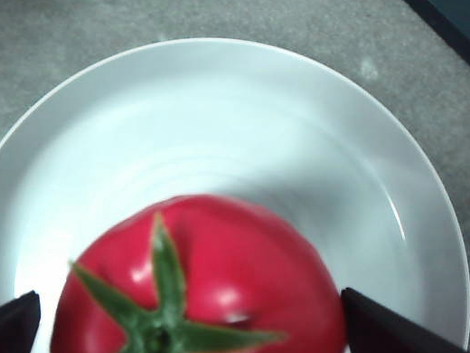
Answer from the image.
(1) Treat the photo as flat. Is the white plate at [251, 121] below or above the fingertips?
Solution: above
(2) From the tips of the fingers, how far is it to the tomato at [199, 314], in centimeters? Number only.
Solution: 3.9
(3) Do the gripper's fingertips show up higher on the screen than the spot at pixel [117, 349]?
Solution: yes
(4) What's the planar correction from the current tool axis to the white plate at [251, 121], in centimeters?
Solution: 2.5 to the right; 4.3 up
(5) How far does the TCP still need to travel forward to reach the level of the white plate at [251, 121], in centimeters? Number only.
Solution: 6.6
